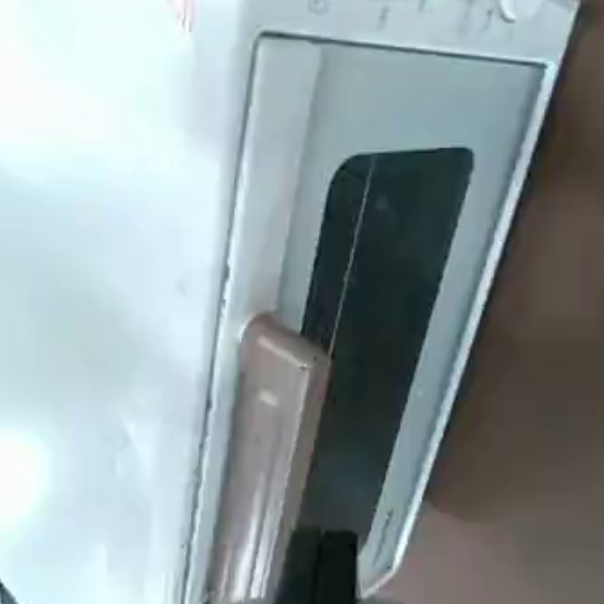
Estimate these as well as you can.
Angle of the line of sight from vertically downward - 47 degrees
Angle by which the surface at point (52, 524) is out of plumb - 89 degrees
